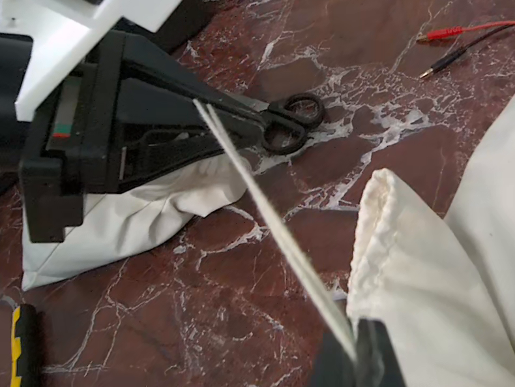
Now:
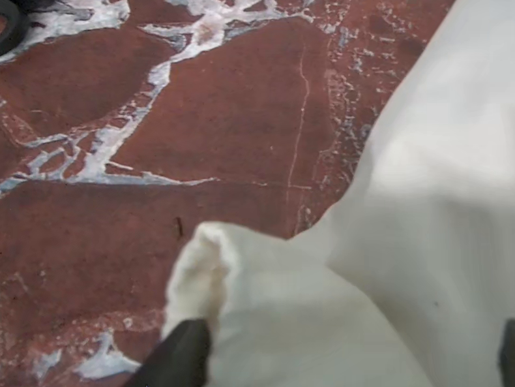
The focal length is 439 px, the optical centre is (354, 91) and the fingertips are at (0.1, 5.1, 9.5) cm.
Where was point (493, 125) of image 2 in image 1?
[510, 147]
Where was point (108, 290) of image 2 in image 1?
[338, 260]
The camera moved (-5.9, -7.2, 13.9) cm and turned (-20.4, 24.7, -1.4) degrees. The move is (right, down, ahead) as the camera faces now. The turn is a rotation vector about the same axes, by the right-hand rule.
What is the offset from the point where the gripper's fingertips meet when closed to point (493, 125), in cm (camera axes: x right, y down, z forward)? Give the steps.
Same point in image 1: (510, 147)
Lens distortion: small
With the camera's turn undone = (510, 147) rotated by (20.4, -24.7, 1.4) degrees = (314, -11)
Disparity in x = 314 − 493 = -179 px
Pixels from centre = 314 − 354 = -40 px
Depth = (focal length × move right − pixels from centre × move ahead) / disparity = (439 × (-5.9) − (-40) × 13.9) / (-179) = (-2590.1 − (-556)) / (-179) = -2034.1 / (-179) = 11.4 cm
Right of the camera = (x − centre x) × depth / focal length = (493 − 354) × 11.4 / 439 = 3.6 cm
Down from the camera = (y − centre y) × depth / focal length = (125 − 91) × 11.4 / 439 = 0.9 cm
From the fingertips = (right, down, depth) − fingertips = (3.6, 0.9, 11.4) − (0.1, 5.1, 9.5) = (3.5, -4.2, 1.9) cm
If I closed now, would that point be between the fingertips? no
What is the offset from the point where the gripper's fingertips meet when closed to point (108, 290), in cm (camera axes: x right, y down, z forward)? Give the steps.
Same point in image 1: (338, 260)
Lens distortion: small
With the camera's turn undone = (338, 260) rotated by (20.4, -24.7, 1.4) degrees = (137, 100)
Disparity in y = 100 − 290 = -190 px
Pixels from centre = 100 − 91 = 9 px
Depth = (focal length × move down − pixels from centre × move ahead) / disparity = (439 × (-7.2) − 9 × 13.9) / (-190) = (-3160.8 − 125.1) / (-190) = -3285.9 / (-190) = 17.3 cm
Right of the camera ≈ -9.7 cm
Down from the camera ≈ 7.3 cm
From the fingertips = (right, down, depth) − fingertips = (-9.7, 7.3, 17.3) − (0.1, 5.1, 9.5) = (-9.8, 2.2, 7.8) cm
If I closed now, would that point be between the fingertips? no
